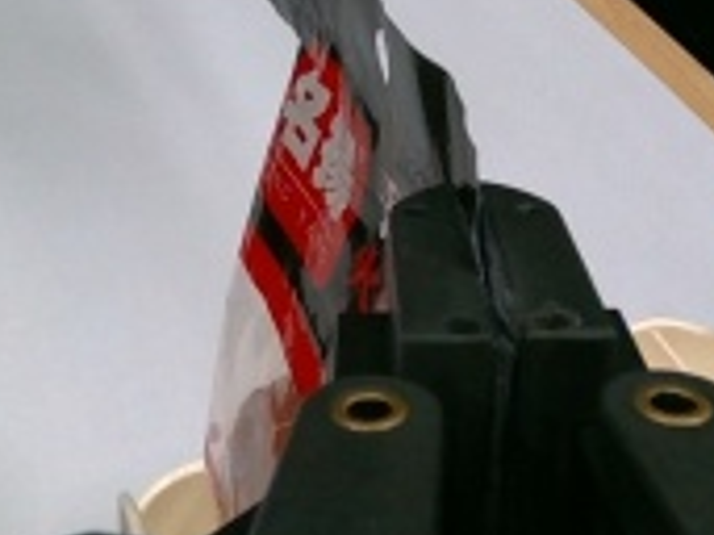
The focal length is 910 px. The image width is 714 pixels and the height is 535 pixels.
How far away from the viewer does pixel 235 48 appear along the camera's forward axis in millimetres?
487

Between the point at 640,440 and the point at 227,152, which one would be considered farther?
the point at 227,152

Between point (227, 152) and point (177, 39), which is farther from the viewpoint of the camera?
point (177, 39)

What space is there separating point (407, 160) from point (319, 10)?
36mm

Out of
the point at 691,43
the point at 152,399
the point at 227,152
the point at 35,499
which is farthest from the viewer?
the point at 691,43

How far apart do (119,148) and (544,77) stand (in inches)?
10.05

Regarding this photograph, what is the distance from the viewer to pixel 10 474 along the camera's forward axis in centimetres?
30.8

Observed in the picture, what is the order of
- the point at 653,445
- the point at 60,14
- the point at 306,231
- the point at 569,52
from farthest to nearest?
the point at 569,52 > the point at 60,14 > the point at 306,231 > the point at 653,445

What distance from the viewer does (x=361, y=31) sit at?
0.13 metres

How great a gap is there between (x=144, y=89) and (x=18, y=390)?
0.18m

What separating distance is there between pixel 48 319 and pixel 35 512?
0.08m

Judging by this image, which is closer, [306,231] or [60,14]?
[306,231]

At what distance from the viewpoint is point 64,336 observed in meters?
0.35

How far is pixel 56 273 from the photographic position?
365mm

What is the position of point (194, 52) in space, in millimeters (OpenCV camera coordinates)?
(-86, -115, 477)

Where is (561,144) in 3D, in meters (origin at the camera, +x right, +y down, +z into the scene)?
(0.112, -0.068, 0.490)

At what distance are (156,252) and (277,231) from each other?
226mm

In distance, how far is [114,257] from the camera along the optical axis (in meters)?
0.38

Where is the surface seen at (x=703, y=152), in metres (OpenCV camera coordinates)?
(0.200, -0.067, 0.513)

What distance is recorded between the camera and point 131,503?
0.826 feet

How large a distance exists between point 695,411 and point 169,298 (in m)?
0.31

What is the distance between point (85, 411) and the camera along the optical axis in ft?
1.07

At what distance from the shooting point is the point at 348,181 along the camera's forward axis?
139mm
